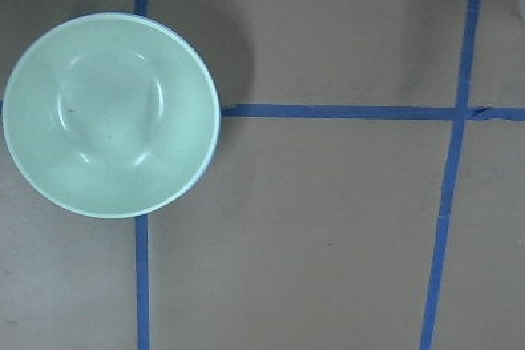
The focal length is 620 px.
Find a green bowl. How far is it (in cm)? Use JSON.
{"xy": [110, 99], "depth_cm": 44.9}
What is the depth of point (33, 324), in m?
0.517
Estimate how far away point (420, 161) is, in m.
0.491
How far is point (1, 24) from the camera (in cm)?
44.3
